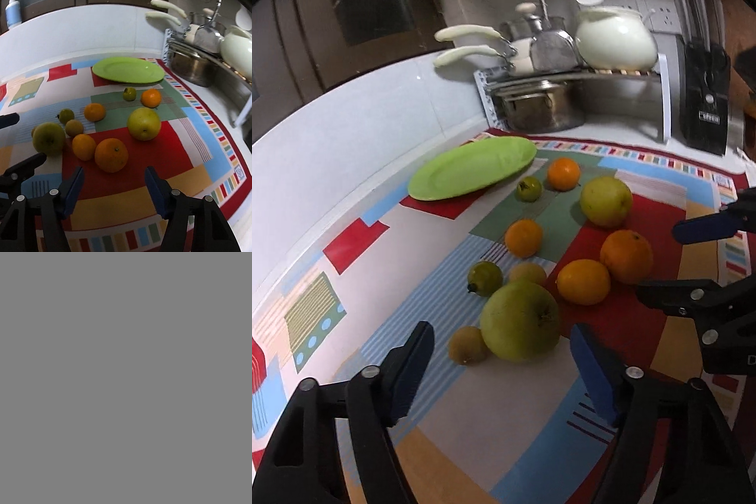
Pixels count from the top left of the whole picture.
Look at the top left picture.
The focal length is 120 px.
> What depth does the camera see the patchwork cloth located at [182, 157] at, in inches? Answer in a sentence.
The patchwork cloth located at [182, 157] sits 6.6 inches from the camera.
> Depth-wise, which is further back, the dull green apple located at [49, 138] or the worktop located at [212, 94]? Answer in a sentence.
Of the pair the dull green apple located at [49, 138] and the worktop located at [212, 94], the one farther out is the worktop.
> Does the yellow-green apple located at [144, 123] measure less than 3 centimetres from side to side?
Nope.
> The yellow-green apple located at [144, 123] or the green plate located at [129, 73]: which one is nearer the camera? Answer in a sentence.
Of the yellow-green apple located at [144, 123] and the green plate located at [129, 73], the one in front from the camera's view is the yellow-green apple.
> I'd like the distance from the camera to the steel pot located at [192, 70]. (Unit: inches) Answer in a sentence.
The range from the camera to the steel pot located at [192, 70] is 12.0 inches.
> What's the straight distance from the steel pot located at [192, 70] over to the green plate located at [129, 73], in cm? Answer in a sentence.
The distance of the steel pot located at [192, 70] from the green plate located at [129, 73] is about 22.0 centimetres.
